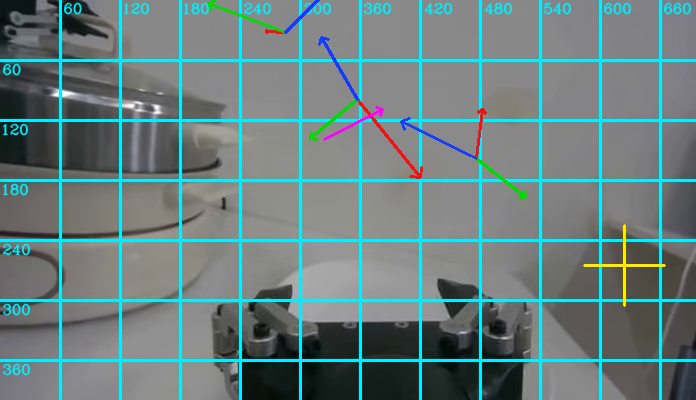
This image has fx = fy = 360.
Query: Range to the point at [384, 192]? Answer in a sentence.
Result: Its depth is about 72.3 cm.
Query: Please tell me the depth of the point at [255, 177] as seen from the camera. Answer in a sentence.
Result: It's about 74.3 cm away.
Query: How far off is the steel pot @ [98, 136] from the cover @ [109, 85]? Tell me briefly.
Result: approx 4.3 cm
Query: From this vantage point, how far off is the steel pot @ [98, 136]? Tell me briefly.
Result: Depth: 29.6 cm.
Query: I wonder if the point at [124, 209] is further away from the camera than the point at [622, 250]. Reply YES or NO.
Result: NO.
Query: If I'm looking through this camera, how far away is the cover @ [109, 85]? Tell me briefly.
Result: Somewhere near 29.3 cm.
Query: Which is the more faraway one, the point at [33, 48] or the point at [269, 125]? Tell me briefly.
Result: Probably the point at [269, 125].
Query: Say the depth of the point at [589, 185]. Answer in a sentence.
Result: Its depth is about 67.8 cm.
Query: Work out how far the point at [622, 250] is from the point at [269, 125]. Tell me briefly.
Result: About 73.6 cm.
